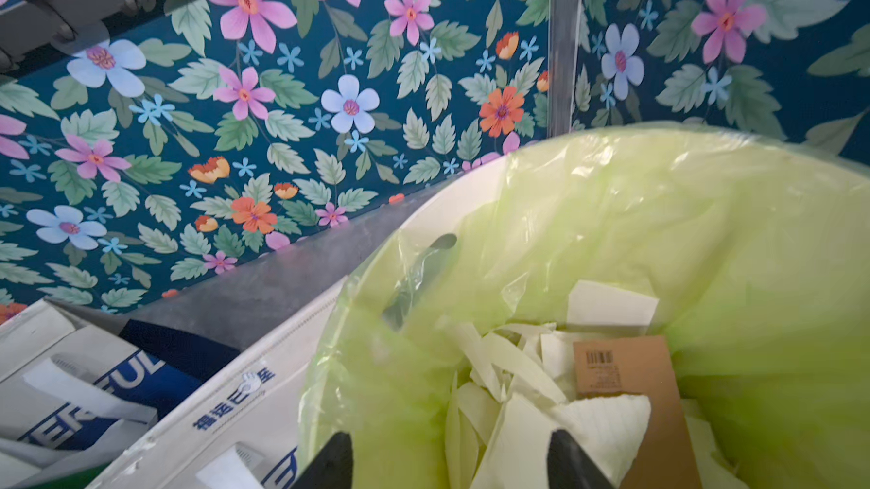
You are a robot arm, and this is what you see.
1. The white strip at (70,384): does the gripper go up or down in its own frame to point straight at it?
The gripper should go down.
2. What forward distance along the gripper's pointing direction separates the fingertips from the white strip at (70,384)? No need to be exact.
It's 6 inches.
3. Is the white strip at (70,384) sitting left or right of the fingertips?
I'd say left.
